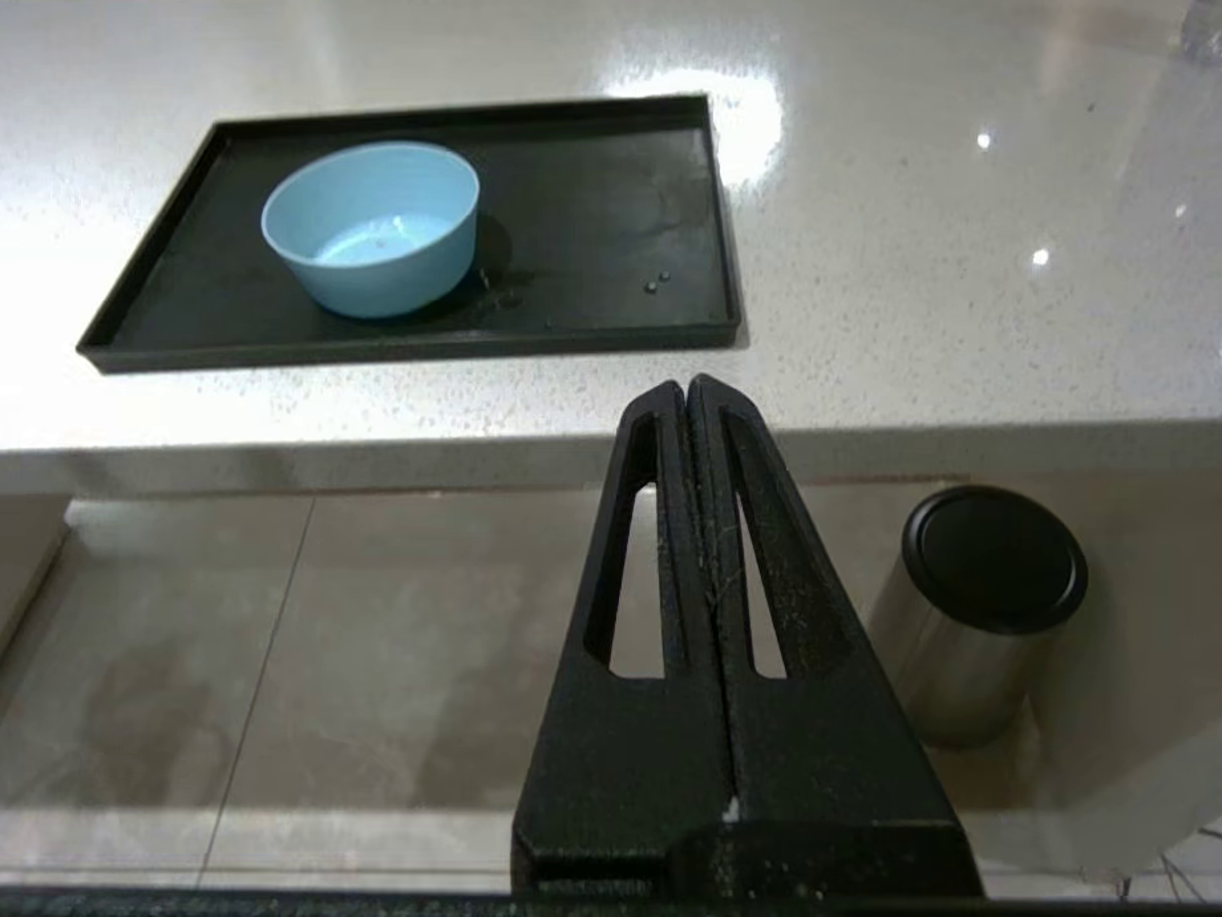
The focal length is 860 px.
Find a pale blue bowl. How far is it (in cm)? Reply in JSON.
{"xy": [371, 210], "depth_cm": 53.2}
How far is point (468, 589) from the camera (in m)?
1.35
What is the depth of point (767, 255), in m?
0.51
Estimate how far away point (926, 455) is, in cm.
42.4
